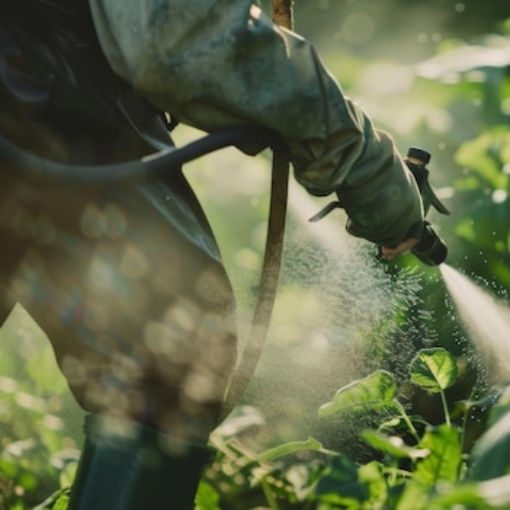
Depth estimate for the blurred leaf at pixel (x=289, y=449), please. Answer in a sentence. The depth of the blurred leaf at pixel (x=289, y=449) is 209.0 centimetres.
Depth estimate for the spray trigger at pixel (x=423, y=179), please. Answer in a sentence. The depth of the spray trigger at pixel (x=423, y=179) is 222.0 centimetres.
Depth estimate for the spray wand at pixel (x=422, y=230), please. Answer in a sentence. The depth of the spray wand at pixel (x=422, y=230) is 215.2 centimetres.
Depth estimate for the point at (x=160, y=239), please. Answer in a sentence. The depth of the point at (x=160, y=239) is 197.7 centimetres.
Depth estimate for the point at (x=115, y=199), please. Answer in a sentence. The depth of the point at (x=115, y=199) is 196.2 centimetres.
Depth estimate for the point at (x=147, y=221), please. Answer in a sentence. The depth of the point at (x=147, y=221) is 196.9 centimetres.
